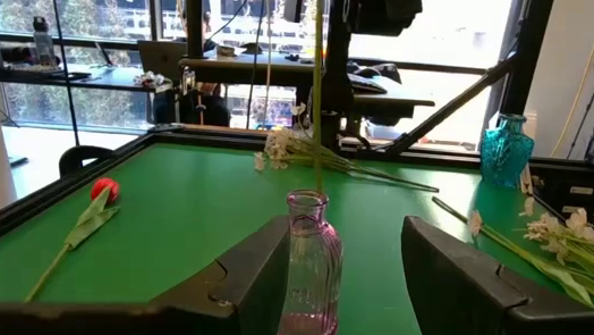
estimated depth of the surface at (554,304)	6 cm.
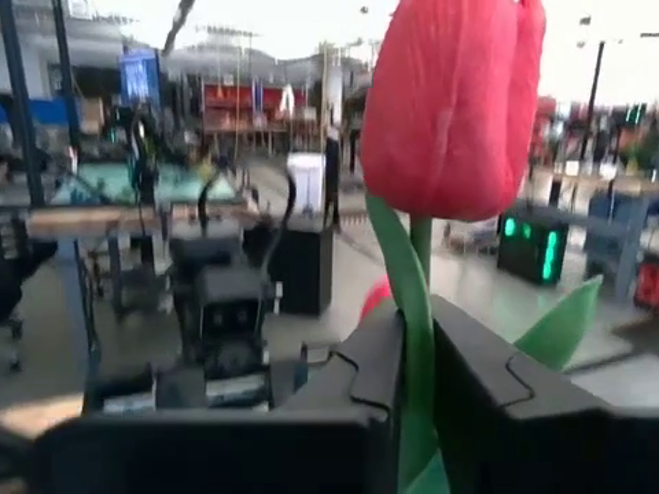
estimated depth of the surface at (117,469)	4 cm.
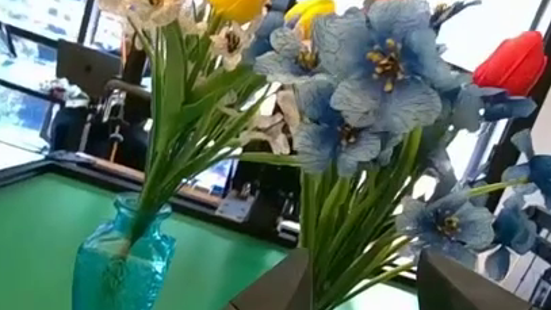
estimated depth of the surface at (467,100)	20 cm.
